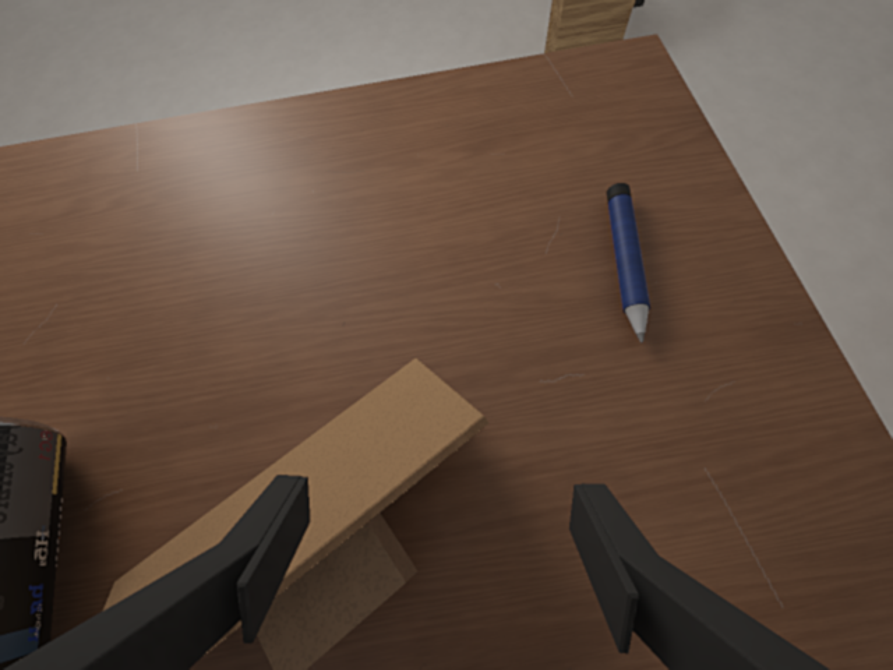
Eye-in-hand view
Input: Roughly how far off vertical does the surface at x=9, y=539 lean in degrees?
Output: 11
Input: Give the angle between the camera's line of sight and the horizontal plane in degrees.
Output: 67
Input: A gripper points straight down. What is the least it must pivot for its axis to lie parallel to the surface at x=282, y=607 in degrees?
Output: 90
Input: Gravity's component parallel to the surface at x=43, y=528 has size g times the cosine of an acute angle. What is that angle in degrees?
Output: 13
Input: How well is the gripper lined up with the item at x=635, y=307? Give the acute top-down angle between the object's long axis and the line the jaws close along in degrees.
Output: 89
